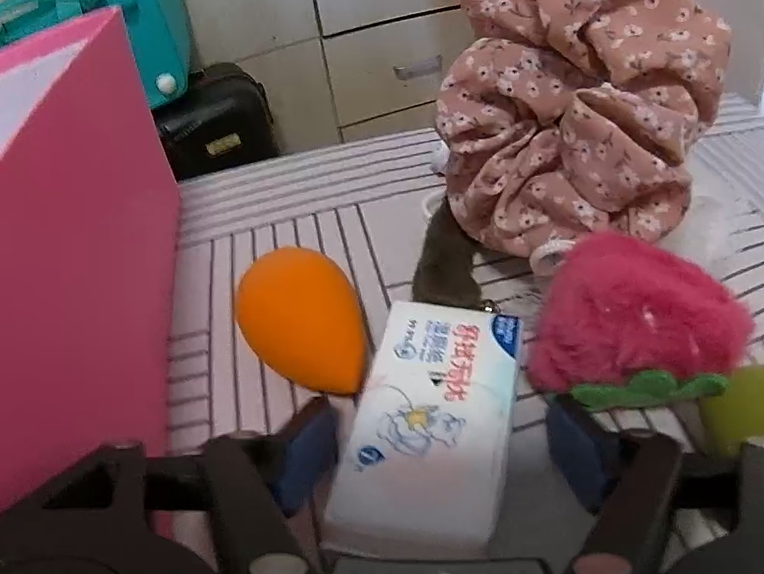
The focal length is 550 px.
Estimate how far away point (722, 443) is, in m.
0.132
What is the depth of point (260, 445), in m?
0.110
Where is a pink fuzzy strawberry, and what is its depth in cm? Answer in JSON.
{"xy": [639, 319], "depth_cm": 13.6}
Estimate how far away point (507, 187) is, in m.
0.181
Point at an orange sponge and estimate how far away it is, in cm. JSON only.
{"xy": [302, 330], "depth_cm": 16.2}
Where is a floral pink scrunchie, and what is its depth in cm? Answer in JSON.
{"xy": [580, 104], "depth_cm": 15.3}
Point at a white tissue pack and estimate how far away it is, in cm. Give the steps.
Pixel: (432, 423)
Opposite edges: (350, 422), (509, 443)
Size in the image = √((509 − 350)² + (443 − 422)²) = 160 px
Physical size ≈ 4.3 cm
Distance = focal length × physical size / size in the image = 550 × 4.3 / 160 = 14.8 cm
